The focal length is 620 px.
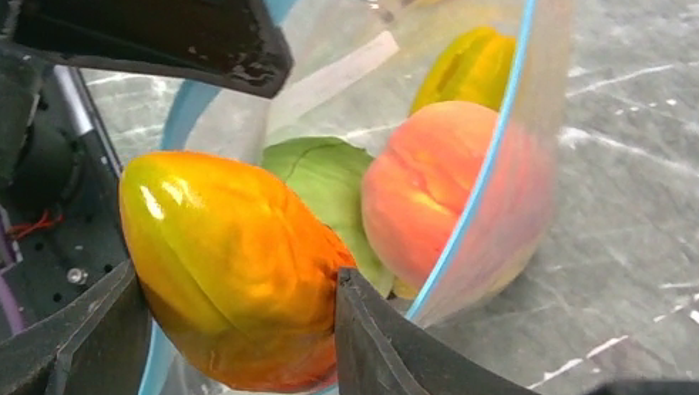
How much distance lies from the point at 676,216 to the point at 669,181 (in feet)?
0.070

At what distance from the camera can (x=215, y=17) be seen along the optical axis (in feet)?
0.521

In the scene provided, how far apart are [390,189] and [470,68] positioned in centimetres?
12.1

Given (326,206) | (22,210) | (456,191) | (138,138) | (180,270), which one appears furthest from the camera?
(138,138)

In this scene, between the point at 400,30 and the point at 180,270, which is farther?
the point at 400,30

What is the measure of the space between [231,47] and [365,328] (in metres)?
0.095

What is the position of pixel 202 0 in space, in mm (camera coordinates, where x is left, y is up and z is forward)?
(38, 50, 154)

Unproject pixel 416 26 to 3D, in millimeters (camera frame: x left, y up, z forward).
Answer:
(-44, 117, 432)

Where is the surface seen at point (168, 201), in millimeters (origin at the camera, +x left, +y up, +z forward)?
(36, -1, 119)

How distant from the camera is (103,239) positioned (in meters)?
0.398

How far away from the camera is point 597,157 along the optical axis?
1.284ft

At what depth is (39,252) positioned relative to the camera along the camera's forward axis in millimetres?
399

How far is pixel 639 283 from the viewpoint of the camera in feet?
1.203

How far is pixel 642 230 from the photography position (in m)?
0.375

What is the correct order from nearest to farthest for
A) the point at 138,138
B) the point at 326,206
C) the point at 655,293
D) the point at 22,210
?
the point at 326,206 → the point at 655,293 → the point at 22,210 → the point at 138,138

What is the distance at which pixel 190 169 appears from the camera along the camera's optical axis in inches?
4.83

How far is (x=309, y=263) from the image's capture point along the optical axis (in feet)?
0.446

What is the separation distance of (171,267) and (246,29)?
0.243 feet

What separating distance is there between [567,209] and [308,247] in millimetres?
281

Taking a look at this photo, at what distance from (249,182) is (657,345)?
30.3cm

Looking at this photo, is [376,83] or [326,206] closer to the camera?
[326,206]

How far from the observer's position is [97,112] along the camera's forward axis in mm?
439
